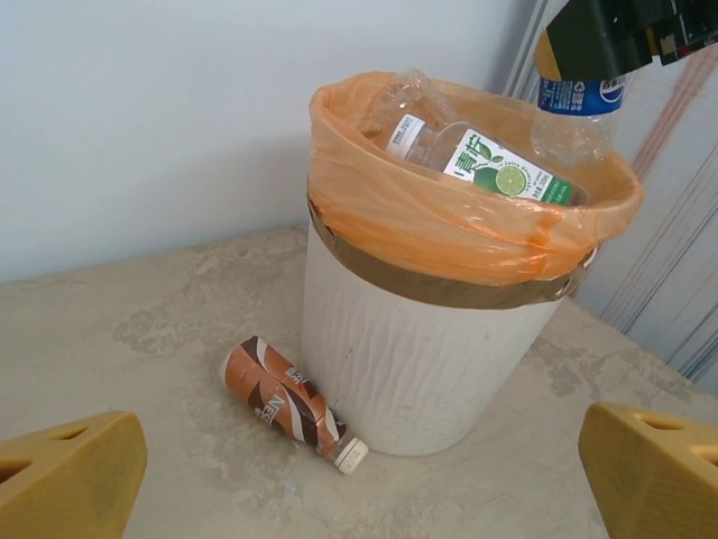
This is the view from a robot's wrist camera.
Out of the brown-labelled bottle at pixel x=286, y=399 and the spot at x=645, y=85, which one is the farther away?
The spot at x=645, y=85 is the more distant one.

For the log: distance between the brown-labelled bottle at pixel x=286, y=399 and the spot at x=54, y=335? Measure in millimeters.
Best guess: 285 millimeters.

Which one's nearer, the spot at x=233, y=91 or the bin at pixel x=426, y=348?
The closer one is the bin at pixel x=426, y=348.

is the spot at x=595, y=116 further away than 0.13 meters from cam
yep

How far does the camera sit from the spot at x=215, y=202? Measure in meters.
The spot at x=215, y=202 sits about 0.672 meters away.

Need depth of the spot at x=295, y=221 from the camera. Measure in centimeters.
Approximately 78.2 centimeters.

